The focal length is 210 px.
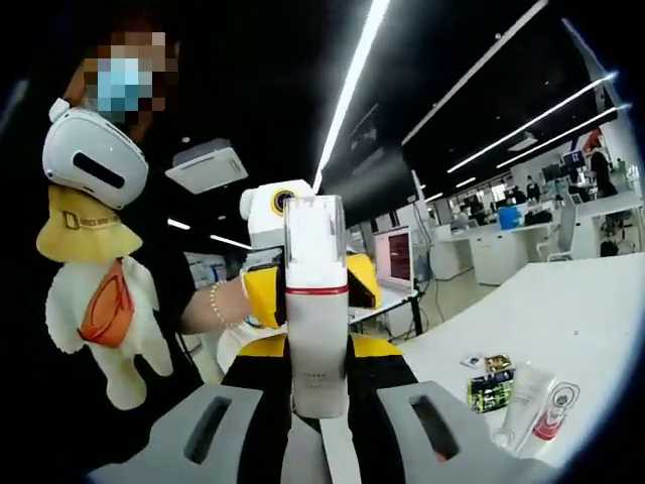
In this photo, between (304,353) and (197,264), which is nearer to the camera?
(304,353)

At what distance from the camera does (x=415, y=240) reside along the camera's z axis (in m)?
3.939

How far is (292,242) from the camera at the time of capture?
9.1 cm

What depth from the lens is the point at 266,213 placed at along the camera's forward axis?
200 mm

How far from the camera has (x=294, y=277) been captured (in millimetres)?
90

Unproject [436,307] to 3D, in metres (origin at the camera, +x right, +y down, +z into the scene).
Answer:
(1.526, 0.838, 2.382)

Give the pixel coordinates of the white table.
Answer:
(574, 313)

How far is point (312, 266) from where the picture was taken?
0.090 metres

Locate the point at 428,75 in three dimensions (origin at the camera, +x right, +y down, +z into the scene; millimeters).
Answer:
(1368, -2097, 1778)

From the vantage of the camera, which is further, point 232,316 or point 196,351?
point 196,351

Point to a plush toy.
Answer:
(101, 292)

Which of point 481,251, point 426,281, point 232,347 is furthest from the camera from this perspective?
point 426,281

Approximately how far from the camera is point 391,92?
2.159 m

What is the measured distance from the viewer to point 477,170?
173.99 inches

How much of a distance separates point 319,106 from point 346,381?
2.806m

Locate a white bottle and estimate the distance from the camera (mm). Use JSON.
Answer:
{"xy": [314, 333], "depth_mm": 89}

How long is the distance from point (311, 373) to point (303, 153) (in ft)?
11.487

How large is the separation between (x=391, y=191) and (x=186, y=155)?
259.8cm

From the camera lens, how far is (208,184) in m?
2.761

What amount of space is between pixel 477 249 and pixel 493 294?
2.227 meters
